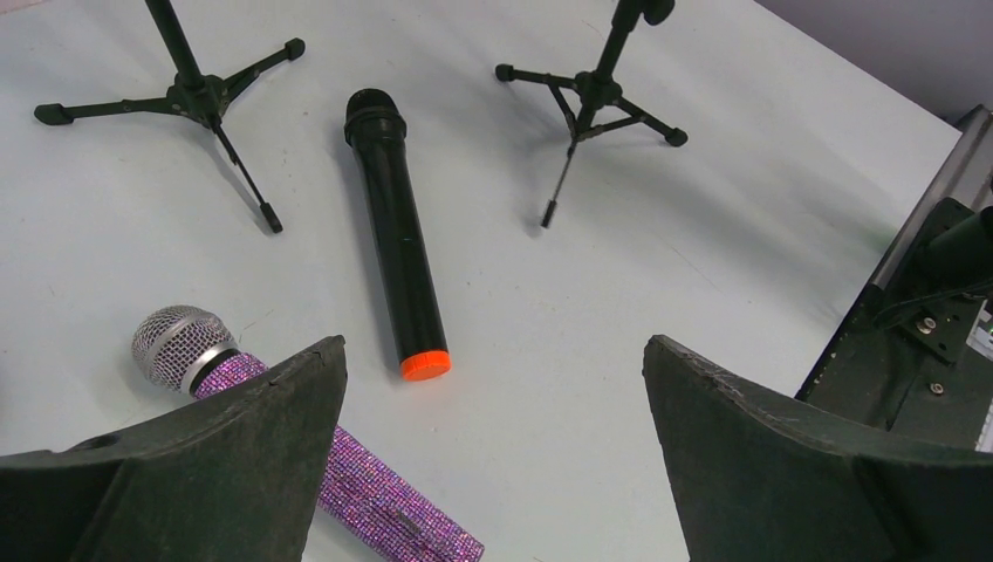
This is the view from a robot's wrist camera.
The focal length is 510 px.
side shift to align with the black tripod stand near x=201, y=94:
Left: 8.9 in
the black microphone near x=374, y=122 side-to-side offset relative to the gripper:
Left: 3.8 in
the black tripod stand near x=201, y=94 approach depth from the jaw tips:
10.8 in
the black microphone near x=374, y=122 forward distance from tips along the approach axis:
10.6 in
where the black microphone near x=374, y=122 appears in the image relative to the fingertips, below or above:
Above
